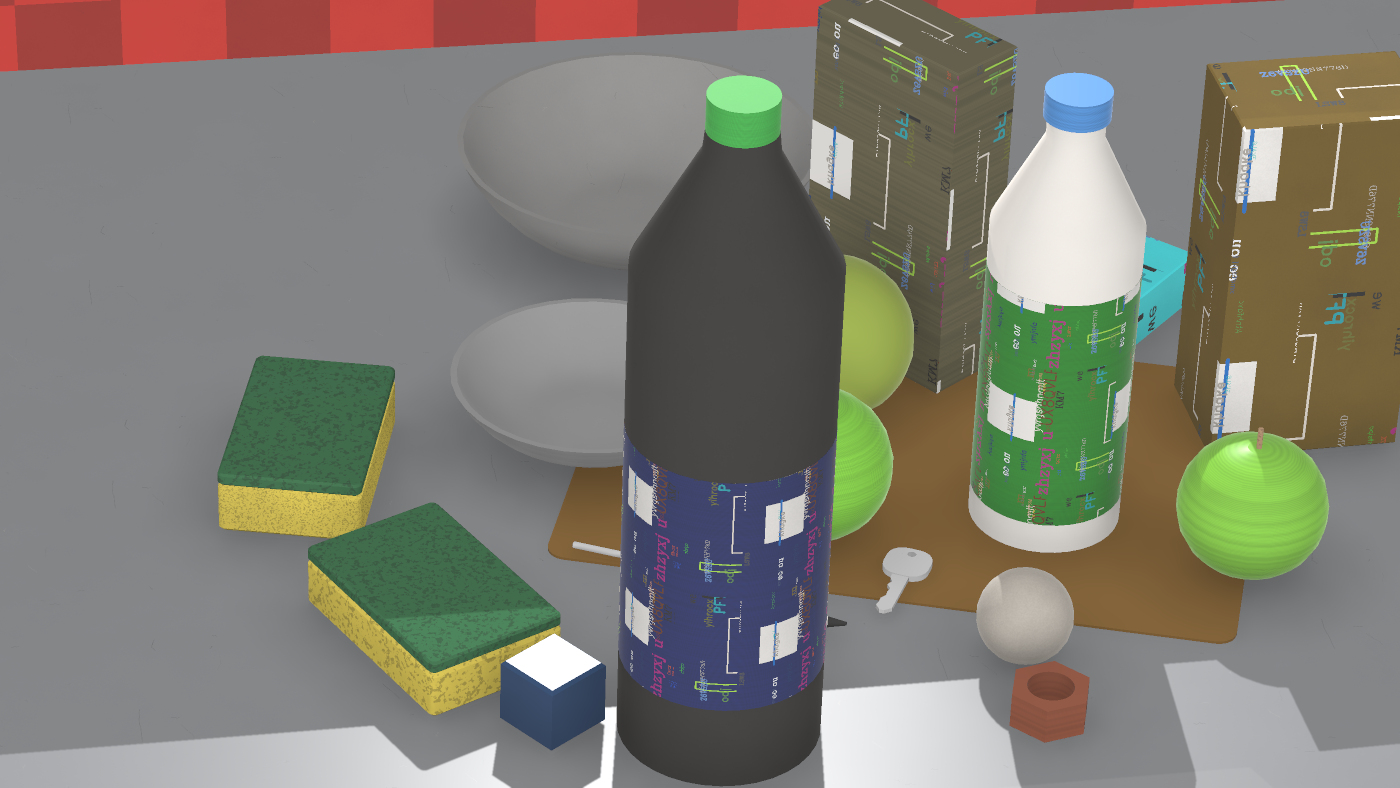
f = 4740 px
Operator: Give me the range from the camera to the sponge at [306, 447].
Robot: 7.1 feet
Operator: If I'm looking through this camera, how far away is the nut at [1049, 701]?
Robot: 6.7 feet
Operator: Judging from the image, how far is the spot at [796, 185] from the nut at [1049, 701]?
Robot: 0.9 feet
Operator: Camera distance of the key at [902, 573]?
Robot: 7.0 feet
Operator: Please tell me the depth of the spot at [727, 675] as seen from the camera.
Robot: 6.5 feet
